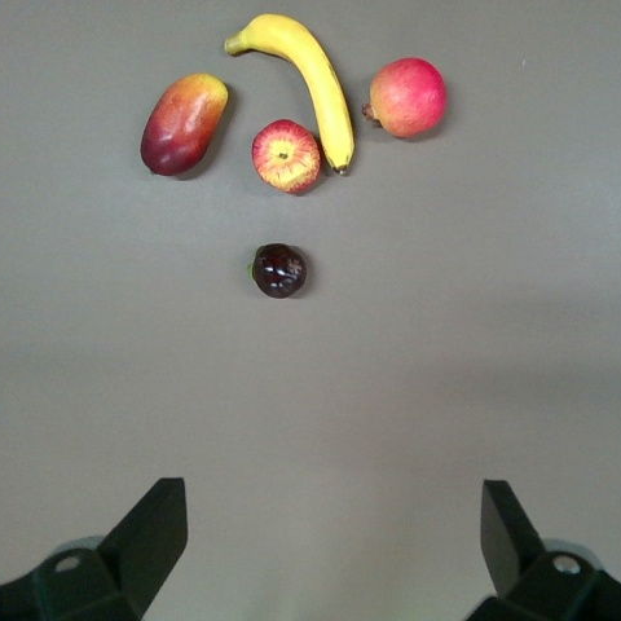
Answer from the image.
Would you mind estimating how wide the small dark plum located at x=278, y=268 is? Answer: About 5.9 cm
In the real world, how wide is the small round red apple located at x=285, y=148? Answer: About 7.2 cm
